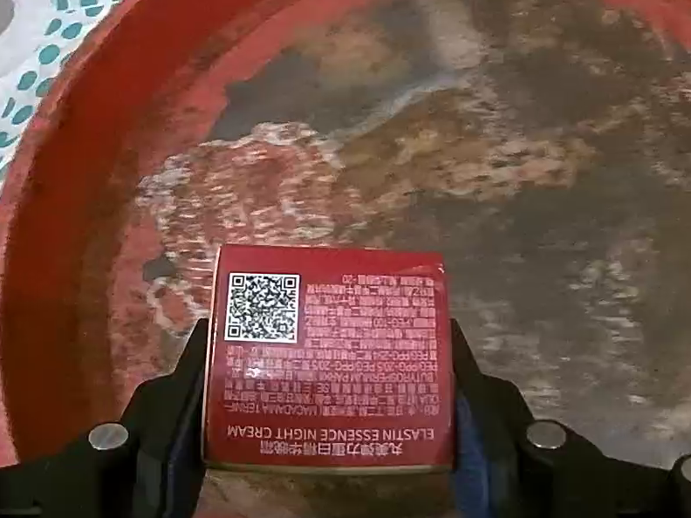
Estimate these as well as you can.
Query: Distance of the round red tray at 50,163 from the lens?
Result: 16cm
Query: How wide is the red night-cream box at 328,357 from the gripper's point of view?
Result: 4cm
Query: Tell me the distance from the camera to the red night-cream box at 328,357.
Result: 9cm
